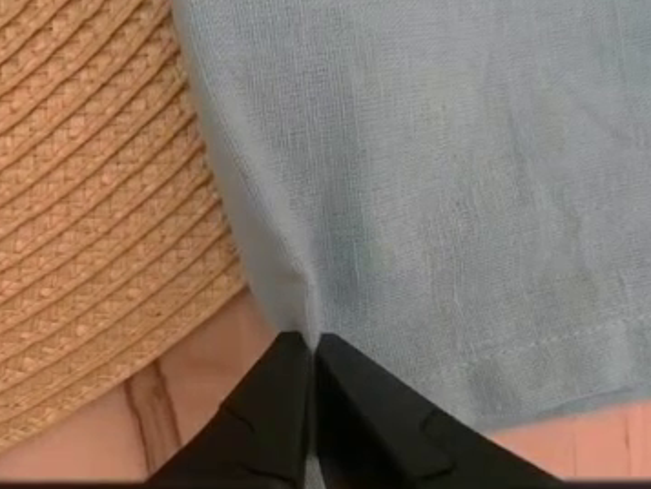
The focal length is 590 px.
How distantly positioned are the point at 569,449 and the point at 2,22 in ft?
0.495

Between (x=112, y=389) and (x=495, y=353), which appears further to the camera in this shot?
(x=495, y=353)

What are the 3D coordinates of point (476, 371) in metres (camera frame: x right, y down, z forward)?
(0.033, 0.028, 0.134)

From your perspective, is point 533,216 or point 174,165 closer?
point 174,165

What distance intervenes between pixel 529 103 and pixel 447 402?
67 millimetres

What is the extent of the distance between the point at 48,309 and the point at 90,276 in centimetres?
1.0

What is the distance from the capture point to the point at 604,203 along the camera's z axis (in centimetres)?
13.9

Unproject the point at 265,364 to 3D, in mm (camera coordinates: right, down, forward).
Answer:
(-9, 18, 89)

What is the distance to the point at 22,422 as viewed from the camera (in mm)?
109

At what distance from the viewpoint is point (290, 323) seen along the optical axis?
0.122 metres

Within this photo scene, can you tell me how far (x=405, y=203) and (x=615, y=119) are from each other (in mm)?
51

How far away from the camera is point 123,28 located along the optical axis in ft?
0.361

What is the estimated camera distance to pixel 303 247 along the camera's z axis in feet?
0.402

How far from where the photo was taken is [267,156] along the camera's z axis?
0.393ft

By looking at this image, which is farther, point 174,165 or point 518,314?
point 518,314

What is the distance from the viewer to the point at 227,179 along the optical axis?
117 millimetres

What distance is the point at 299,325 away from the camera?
12.3 cm

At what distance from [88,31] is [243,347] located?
0.069 meters

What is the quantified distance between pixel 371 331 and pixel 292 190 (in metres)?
0.034

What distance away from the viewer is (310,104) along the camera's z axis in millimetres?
122

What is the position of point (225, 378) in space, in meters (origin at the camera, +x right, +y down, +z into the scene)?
(-0.021, 0.028, 0.120)
